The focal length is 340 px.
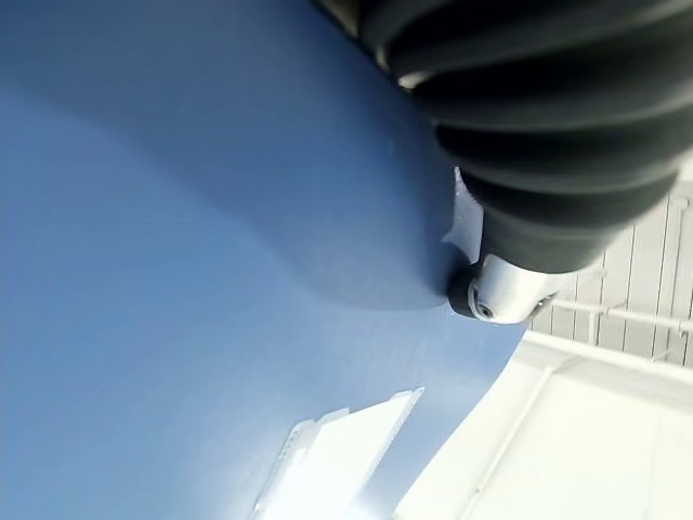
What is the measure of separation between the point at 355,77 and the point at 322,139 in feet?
0.041

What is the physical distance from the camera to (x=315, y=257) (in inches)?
2.99

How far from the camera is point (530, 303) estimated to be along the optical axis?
98 millimetres

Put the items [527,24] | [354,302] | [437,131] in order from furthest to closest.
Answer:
[354,302]
[437,131]
[527,24]

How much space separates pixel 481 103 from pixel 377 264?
0.145 ft

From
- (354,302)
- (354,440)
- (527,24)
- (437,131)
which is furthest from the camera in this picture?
(354,440)

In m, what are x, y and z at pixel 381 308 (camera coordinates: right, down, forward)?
(0.008, 0.008, 0.099)

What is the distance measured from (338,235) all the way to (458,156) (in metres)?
0.030

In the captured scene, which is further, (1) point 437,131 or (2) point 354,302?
(2) point 354,302

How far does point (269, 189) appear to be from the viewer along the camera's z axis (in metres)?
0.064

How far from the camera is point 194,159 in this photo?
0.180 ft

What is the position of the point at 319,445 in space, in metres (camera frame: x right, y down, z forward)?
(-0.012, 0.055, 0.114)

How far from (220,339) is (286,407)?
0.033 m

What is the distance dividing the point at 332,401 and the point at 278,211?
66 mm

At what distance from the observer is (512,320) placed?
0.351 feet

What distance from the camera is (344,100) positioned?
0.211ft

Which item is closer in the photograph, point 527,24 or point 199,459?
point 527,24

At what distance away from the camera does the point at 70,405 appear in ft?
0.194

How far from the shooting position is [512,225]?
2.89 inches

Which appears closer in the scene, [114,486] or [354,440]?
[114,486]

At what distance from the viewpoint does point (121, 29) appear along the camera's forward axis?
0.150ft

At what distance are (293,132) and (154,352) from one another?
0.048 meters

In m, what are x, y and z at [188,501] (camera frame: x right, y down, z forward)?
(-0.042, 0.055, 0.086)
